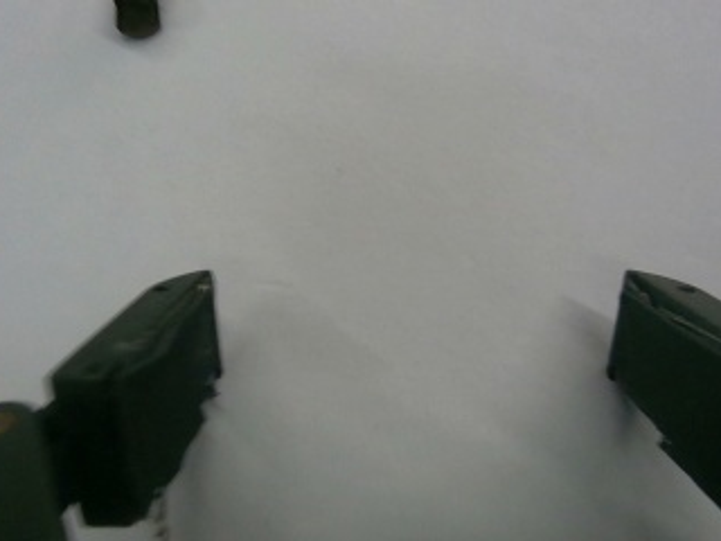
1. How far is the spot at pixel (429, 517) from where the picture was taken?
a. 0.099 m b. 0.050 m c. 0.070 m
a.
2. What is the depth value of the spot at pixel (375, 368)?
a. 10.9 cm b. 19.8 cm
a.
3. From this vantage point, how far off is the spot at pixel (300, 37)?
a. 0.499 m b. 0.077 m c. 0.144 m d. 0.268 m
c.
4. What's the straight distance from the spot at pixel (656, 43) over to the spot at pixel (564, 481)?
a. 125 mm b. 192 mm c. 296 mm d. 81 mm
a.
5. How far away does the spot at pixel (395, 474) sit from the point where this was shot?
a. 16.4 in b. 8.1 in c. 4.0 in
c.
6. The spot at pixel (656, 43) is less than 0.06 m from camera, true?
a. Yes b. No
b.
